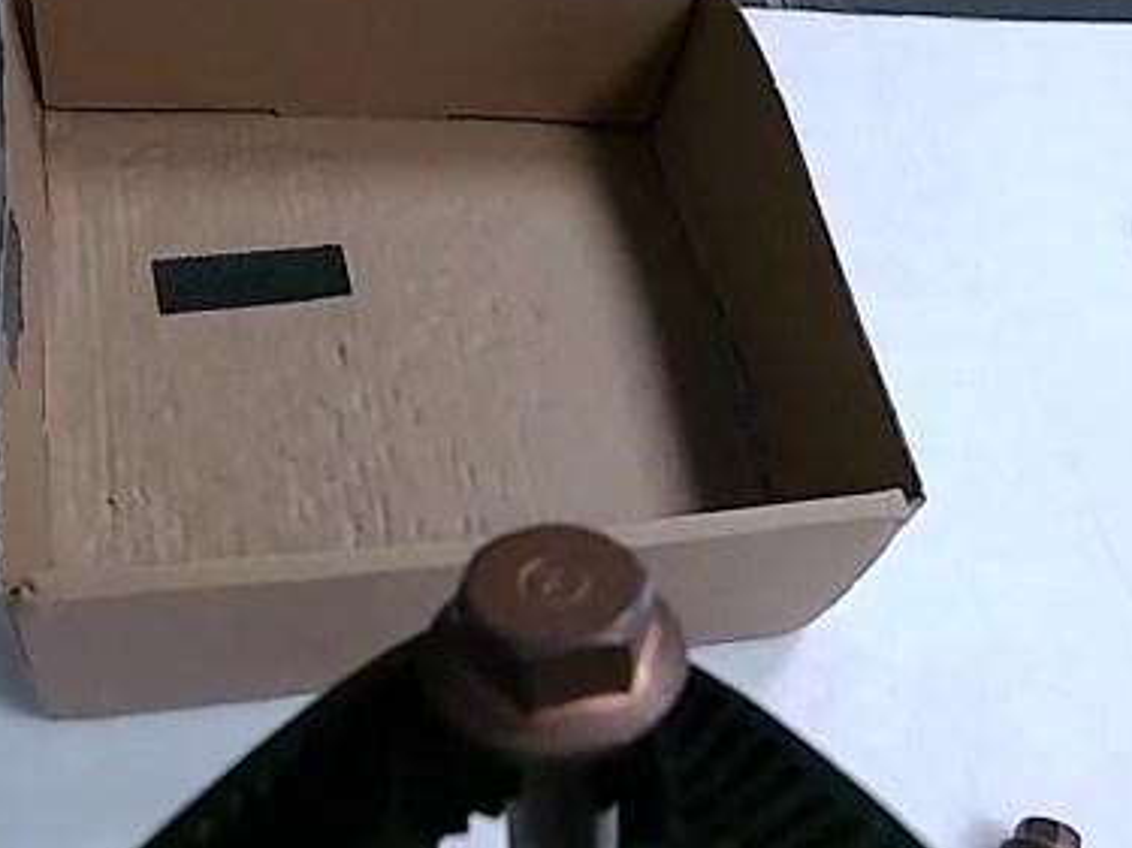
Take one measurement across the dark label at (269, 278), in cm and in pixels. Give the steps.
Physical span ≈ 5.0 cm
Edges: (156, 287), (348, 272)
Apparent span = √((348 − 156)² + (287 − 272)²) = 193 px
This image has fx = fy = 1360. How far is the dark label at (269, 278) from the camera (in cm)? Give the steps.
Depth = focal length × physical span / apparent span = 1360 × 5.0 / 193 = 35.2 cm
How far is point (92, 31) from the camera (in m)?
0.357
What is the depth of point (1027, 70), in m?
0.504
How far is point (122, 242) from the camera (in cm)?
35.8
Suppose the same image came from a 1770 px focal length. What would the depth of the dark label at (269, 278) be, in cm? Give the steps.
Depth = focal length × physical span / apparent span = 1770 × 5.0 / 193 = 45.9 cm
